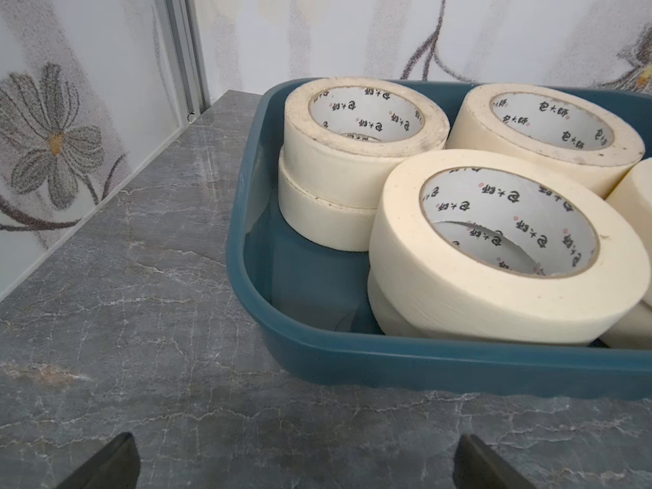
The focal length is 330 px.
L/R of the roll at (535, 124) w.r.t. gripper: Right
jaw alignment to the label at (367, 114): Right 6 centimetres and up 7 centimetres
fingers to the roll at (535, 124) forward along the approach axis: 21 centimetres
